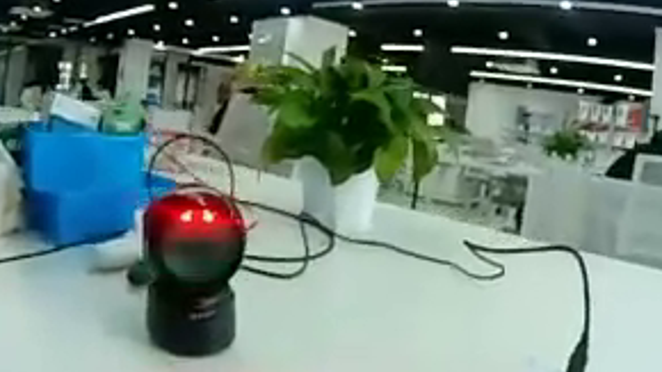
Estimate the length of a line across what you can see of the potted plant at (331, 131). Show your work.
Real span ≈ 22.4 cm
Edges: (297, 162), (394, 76)
Apparent span = √((394 - 297)² + (162 - 76)²) = 130 px
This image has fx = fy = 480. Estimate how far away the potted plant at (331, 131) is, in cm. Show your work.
Depth = focal length × real span / apparent span = 480 × 22.4 / 130 = 82.7 cm
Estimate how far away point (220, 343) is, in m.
0.38
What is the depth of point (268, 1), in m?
5.02
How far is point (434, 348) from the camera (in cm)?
45.2
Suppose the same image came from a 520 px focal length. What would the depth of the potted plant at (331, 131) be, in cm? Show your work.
Depth = focal length × real span / apparent span = 520 × 22.4 / 130 = 89.6 cm
